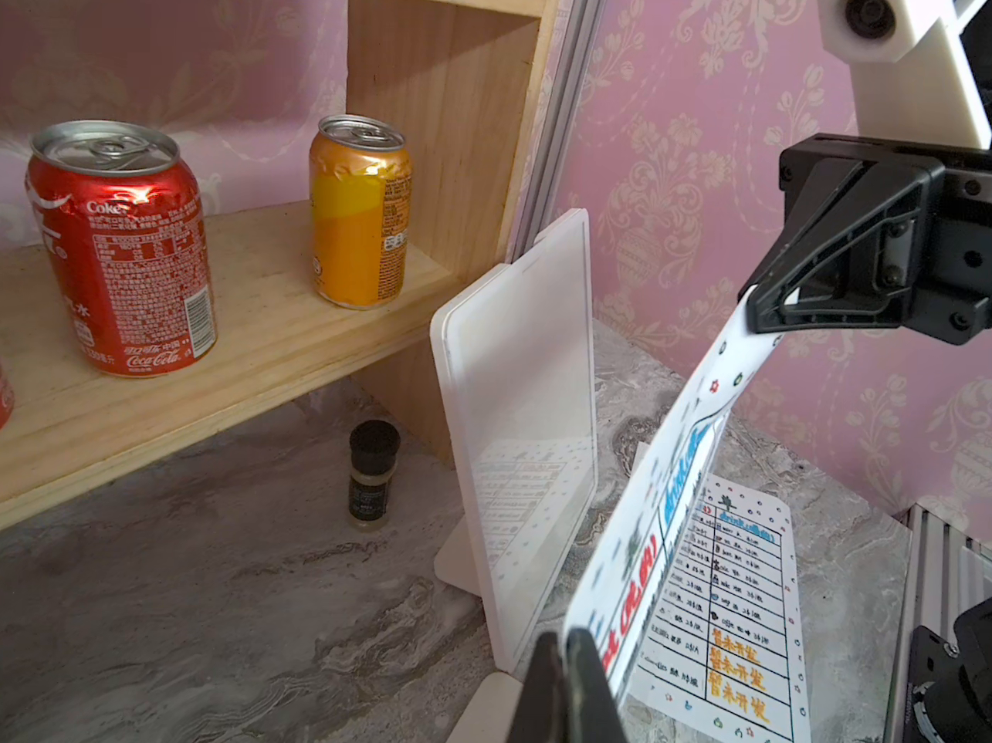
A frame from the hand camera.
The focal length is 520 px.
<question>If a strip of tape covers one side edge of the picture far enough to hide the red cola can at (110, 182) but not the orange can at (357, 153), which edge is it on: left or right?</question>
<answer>Left</answer>
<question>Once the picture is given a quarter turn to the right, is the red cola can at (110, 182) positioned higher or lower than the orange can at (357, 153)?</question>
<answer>Higher</answer>
